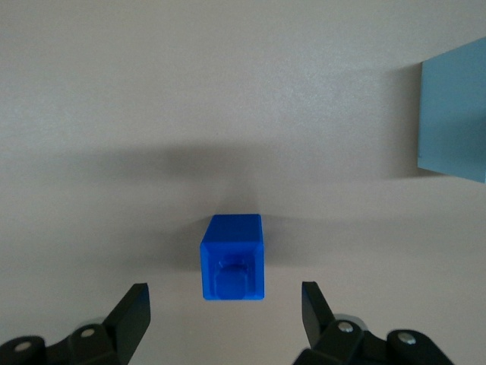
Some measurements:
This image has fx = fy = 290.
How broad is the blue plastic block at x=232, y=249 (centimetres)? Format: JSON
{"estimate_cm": 4.4}
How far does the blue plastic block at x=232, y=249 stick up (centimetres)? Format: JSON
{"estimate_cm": 8.0}
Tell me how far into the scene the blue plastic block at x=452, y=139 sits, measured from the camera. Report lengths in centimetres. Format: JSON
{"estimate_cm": 20.8}
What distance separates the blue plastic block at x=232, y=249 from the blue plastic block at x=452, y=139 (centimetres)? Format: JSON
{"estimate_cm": 17.5}
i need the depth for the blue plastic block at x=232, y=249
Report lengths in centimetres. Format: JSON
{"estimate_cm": 20.2}
